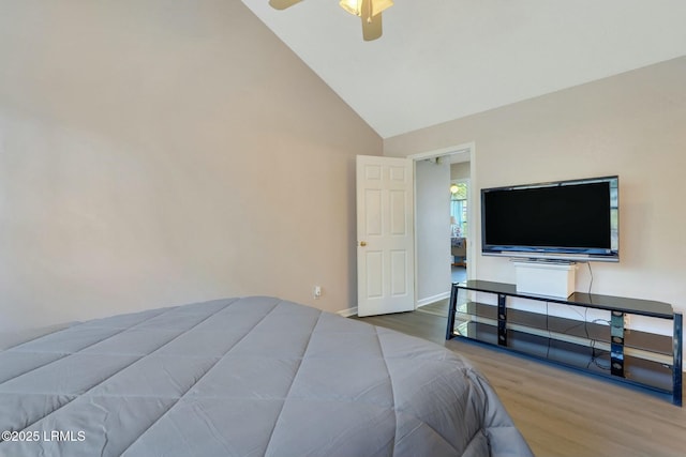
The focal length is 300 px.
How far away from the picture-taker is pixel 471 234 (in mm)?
3549

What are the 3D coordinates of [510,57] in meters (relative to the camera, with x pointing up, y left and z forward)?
(1.54, -1.50, 2.70)

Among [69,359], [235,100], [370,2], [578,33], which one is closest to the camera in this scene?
[69,359]

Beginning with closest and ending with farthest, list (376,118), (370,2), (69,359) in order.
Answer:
(69,359)
(370,2)
(376,118)

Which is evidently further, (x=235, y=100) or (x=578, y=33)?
(x=235, y=100)

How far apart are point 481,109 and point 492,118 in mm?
152

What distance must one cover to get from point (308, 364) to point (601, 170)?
301cm

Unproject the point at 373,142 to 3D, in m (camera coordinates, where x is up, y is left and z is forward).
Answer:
(1.20, -0.43, 4.23)

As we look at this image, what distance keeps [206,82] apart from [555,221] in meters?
3.39

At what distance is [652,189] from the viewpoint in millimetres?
2391

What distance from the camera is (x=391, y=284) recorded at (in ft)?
12.8

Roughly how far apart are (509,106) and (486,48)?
0.70m

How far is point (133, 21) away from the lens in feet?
7.93

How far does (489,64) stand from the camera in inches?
112

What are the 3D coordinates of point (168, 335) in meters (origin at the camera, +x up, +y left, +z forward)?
(-0.44, 0.72, 1.25)

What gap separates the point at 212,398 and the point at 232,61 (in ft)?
10.1

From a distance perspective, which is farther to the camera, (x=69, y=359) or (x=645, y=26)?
(x=645, y=26)

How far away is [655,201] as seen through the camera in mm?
2379

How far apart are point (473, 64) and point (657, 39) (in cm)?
128

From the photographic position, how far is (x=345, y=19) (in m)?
2.88

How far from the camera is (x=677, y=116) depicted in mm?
2291

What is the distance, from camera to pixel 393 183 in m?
3.94

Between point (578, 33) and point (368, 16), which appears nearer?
point (368, 16)
